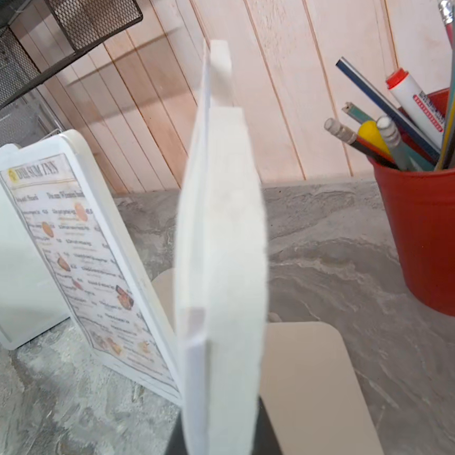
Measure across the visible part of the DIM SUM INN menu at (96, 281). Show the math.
True size ≈ 20.7 cm
Opposite edges: (33, 161), (154, 390)
Size in pixels = √((154 − 33)² + (390 − 161)²) = 259 px
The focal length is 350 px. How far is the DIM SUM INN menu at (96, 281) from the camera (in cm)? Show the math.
Distance from the camera = focal length × true size ÷ size in pixels = 350 × 20.7 ÷ 259 = 28.0 cm
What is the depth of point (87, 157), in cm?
22.0
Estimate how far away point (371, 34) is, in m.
0.374
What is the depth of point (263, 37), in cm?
44.5
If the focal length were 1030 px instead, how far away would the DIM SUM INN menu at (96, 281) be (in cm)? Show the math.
Distance from the camera = focal length × true size ÷ size in pixels = 1030 × 20.7 ÷ 259 = 82.3 cm
